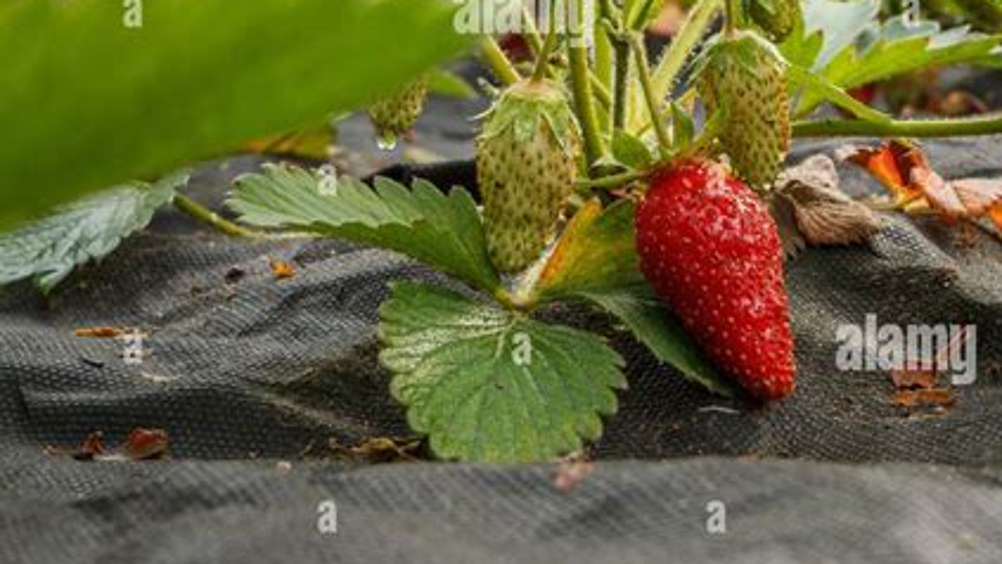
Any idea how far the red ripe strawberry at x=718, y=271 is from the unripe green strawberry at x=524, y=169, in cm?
3.5
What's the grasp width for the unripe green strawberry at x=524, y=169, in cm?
1.5
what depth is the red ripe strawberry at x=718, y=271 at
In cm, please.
40.5
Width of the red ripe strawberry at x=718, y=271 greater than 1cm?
Yes
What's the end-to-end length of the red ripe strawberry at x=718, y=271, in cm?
4.1
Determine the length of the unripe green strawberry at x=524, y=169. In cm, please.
3.0
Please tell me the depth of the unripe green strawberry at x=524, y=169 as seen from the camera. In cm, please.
40.3
